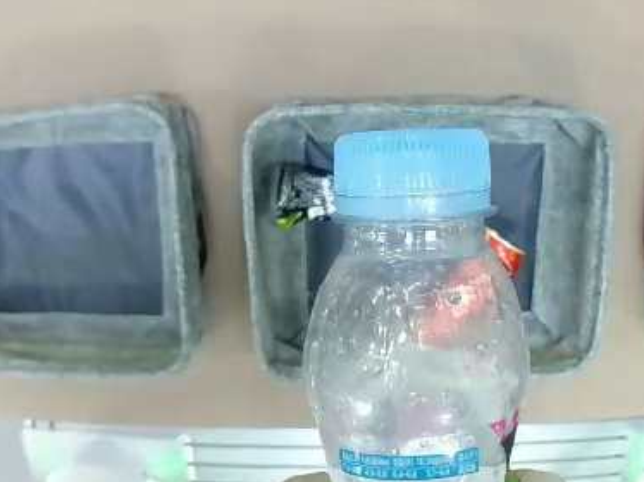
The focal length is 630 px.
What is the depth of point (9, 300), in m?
0.544
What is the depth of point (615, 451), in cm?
79.9
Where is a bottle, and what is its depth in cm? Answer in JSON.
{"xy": [417, 355], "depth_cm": 9.9}
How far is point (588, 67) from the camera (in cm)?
51.4
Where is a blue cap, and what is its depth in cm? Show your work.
Pixel: (412, 173)
Edges: (334, 174), (489, 174)
Apparent size = 489 - 334 = 155 px
Real size ≈ 2.7 cm
Distance from the camera = focal length × real size / apparent size = 630 × 2.7 / 155 = 11.0 cm
